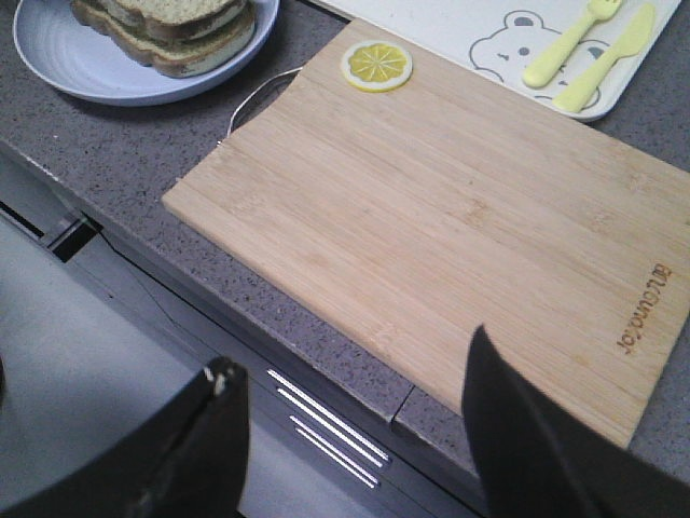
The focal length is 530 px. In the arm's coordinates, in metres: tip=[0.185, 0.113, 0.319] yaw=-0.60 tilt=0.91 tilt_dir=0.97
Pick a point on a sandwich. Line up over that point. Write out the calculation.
Sandwich: pixel (185, 38)
Where the gripper would land: (355, 501)
Gap right in the picture: about -0.128 m
Gap up in the picture: about 0.334 m
Picture right, in the arm's axes = (cos(yaw), sin(yaw)) = (cos(-0.60), sin(-0.60)) = (0.825, -0.565)
Picture up, in the arm's axes = (-sin(yaw), cos(yaw)) = (0.565, 0.825)
Move = gap right * picture right + gap up * picture up = -0.128 * (0.825, -0.565) + 0.334 * (0.565, 0.825) = (0.083, 0.348) m
Goal = tip + move = (0.185, 0.113) + (0.083, 0.348) = (0.268, 0.461) m
Distance to move = sqrt(0.083^2 + 0.348^2) = 0.358 m
Lined up before the move (within 0.02 m)? 0.358 >= 0.02, so no
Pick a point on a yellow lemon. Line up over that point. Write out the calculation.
Yellow lemon: pixel (374, 65)
Where the gripper would land: (355, 501)
Gap right in the picture: about 0.023 m
Gap up in the picture: about 0.320 m
Picture right, in the arm's axes = (cos(yaw), sin(yaw)) = (cos(-0.60), sin(-0.60)) = (0.825, -0.565)
Picture up, in the arm's axes = (-sin(yaw), cos(yaw)) = (0.565, 0.825)
Move = gap right * picture right + gap up * picture up = 0.023 * (0.825, -0.565) + 0.320 * (0.565, 0.825) = (0.200, 0.251) m
Goal = tip + move = (0.185, 0.113) + (0.200, 0.251) = (0.385, 0.364) m
Distance to move = sqrt(0.200^2 + 0.251^2) = 0.321 m
Lined up before the move (within 0.02 m)? 0.321 >= 0.02, so no
